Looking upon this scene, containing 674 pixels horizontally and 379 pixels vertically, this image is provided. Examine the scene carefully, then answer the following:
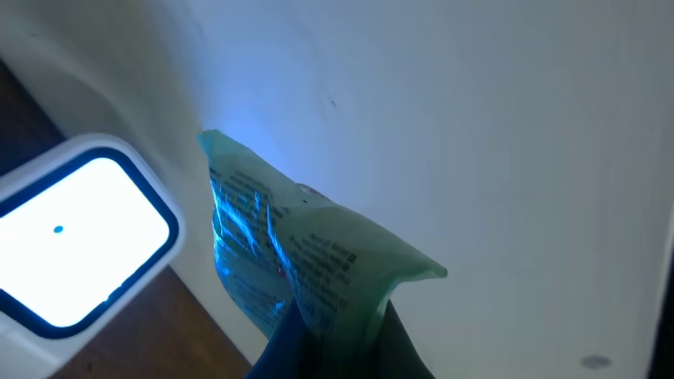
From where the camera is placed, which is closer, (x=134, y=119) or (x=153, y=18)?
(x=153, y=18)

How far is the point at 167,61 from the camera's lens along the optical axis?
200mm

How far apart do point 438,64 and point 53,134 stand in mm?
263

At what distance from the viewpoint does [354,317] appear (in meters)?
0.070

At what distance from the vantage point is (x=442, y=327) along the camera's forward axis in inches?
10.95

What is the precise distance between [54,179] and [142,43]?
0.089m

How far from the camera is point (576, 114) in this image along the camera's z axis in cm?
16.5

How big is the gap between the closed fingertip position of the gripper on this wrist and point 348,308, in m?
0.026

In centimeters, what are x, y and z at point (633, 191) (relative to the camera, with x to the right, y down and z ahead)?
(15.9, 0.1, 17.9)

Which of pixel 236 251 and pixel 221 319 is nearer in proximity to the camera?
pixel 236 251

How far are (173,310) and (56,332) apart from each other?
0.484 ft

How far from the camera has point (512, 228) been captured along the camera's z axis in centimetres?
21.0

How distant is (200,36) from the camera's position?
18.7 centimetres

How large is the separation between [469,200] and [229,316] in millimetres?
262

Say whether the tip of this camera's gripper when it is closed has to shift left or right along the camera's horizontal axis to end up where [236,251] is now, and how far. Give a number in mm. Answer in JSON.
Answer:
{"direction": "left", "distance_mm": 33}

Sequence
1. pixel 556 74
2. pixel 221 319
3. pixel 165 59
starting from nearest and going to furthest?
pixel 556 74 < pixel 165 59 < pixel 221 319

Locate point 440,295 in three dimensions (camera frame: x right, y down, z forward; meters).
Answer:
(0.081, 0.081, 0.257)

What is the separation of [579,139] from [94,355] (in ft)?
1.100

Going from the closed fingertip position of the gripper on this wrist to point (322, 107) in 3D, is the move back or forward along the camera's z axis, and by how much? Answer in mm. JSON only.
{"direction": "forward", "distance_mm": 100}

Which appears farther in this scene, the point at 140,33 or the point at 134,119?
the point at 134,119

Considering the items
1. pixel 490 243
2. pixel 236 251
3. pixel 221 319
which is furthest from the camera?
pixel 221 319

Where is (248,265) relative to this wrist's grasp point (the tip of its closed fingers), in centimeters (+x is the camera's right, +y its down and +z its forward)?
(-2.8, -0.9, 1.8)

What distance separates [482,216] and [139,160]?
208mm

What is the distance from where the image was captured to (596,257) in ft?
0.680

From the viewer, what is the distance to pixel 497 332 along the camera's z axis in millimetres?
267

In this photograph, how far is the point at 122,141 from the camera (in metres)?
0.190

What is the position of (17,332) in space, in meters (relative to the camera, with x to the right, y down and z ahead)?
(-0.145, 0.066, 0.155)
